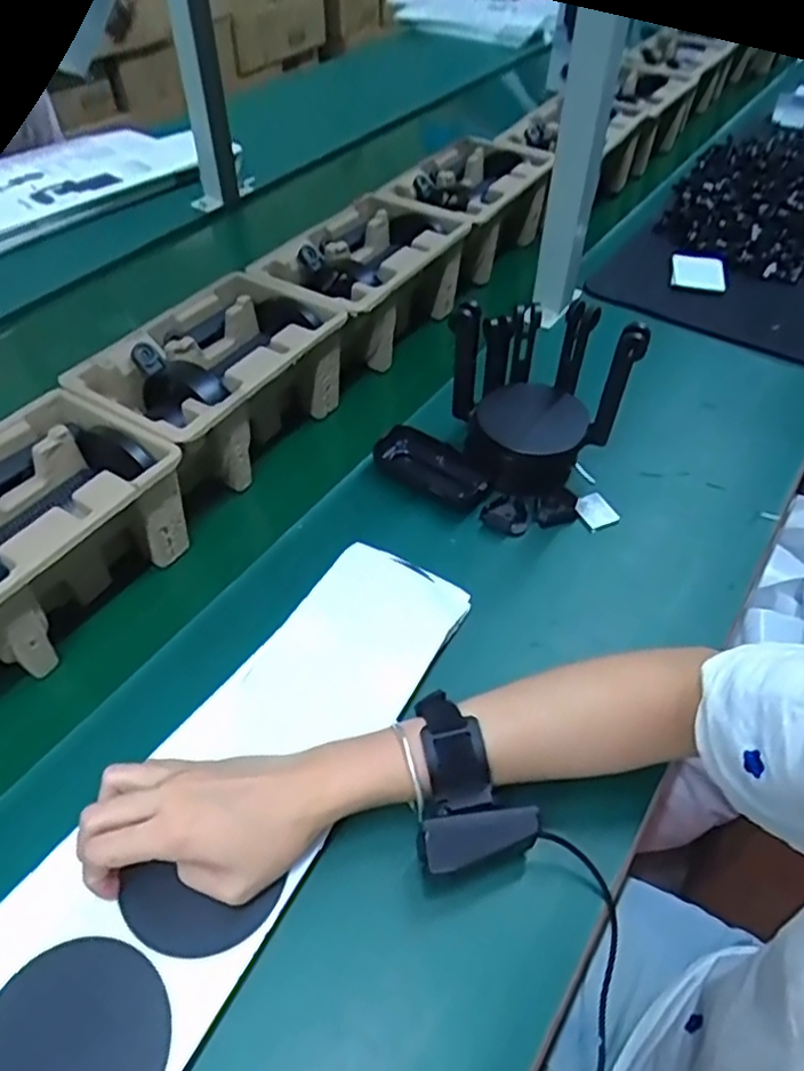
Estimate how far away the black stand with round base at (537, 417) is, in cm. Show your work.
Endpoints: (454, 348), (647, 348)
Actual size ≈ 16.8 cm
Size in the image = 647 - 454 = 193 px
Focal length ≈ 690 px
Distance from the camera = focal length · actual size / size in the image = 690 · 16.8 / 193 = 60.1 cm
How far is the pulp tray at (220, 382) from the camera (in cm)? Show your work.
Endpoints: (179, 471), (346, 320)
Actual size ≈ 20.9 cm
Size in the image = √((346 - 179)² + (471 - 320)²) = 225 px
Distance from the camera = focal length · actual size / size in the image = 690 · 20.9 / 225 = 64.1 cm
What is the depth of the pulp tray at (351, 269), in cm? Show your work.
Endpoints: (470, 227), (342, 357)
Actual size ≈ 20.3 cm
Size in the image = √((470 - 342)² + (357 - 227)²) = 182 px
Distance from the camera = focal length · actual size / size in the image = 690 · 20.3 / 182 = 77.0 cm
